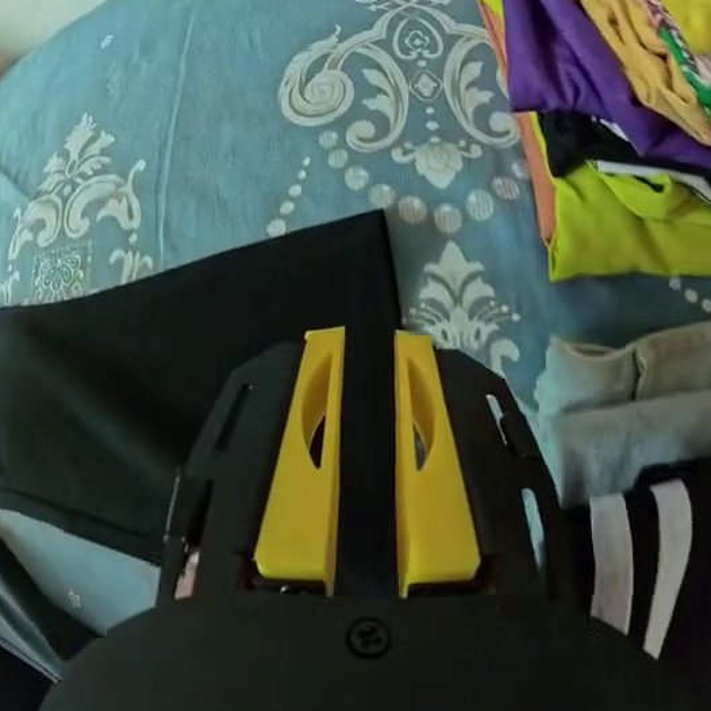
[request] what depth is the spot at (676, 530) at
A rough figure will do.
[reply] 88mm
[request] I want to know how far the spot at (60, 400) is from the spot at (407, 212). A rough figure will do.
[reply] 326mm
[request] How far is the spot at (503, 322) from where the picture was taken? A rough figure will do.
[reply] 208mm
